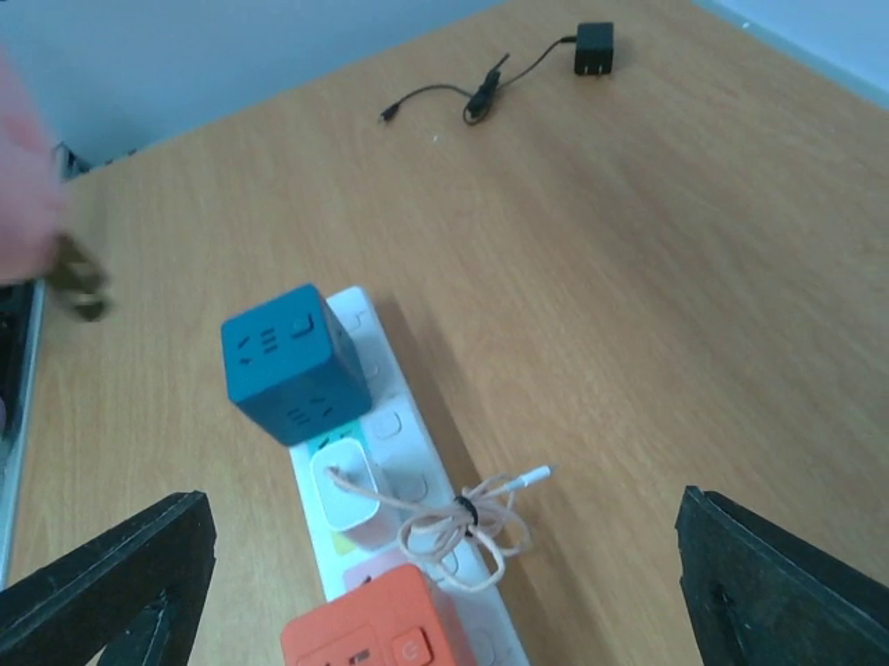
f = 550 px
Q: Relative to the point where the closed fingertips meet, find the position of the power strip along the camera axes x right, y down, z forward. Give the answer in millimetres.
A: (-28, 17, 221)
